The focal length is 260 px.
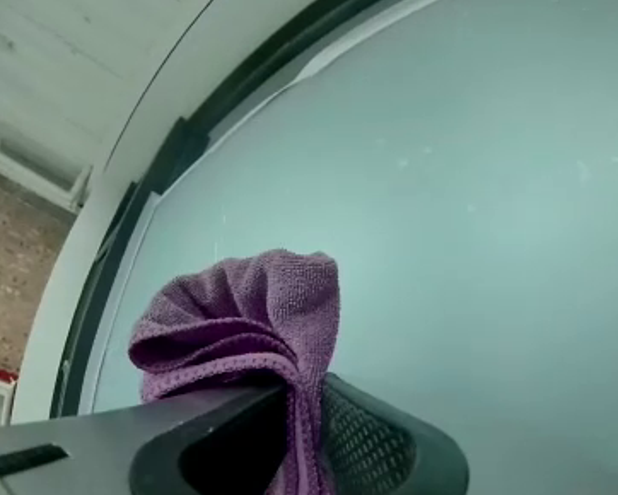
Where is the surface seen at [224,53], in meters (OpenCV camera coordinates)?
(-0.398, -0.921, 1.028)

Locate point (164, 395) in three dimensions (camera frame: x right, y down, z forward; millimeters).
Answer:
(-55, 56, 82)

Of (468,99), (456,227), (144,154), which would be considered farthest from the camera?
(144,154)

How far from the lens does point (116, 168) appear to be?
5.789 ft

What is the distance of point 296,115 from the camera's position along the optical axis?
50.6 centimetres

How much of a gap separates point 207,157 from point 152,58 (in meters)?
0.935

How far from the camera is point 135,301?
2.367 feet

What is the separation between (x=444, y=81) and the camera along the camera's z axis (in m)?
0.281

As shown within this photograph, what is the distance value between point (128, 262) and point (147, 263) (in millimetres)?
278

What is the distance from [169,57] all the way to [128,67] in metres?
0.431

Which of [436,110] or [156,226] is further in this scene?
[156,226]

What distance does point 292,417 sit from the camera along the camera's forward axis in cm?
9.2

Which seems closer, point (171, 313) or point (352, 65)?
point (171, 313)

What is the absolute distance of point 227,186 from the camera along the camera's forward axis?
57.2cm

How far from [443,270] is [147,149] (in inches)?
77.93

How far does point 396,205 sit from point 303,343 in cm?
19.9

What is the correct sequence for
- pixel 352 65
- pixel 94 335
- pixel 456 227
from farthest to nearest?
1. pixel 94 335
2. pixel 352 65
3. pixel 456 227

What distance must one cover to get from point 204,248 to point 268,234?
210mm

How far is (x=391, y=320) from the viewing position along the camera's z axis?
20.7 centimetres

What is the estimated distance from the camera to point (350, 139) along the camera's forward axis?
1.153 feet

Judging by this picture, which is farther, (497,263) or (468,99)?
(468,99)

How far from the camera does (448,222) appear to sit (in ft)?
0.690

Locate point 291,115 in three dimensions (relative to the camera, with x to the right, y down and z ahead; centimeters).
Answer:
(-3.9, -28.8, 52.6)
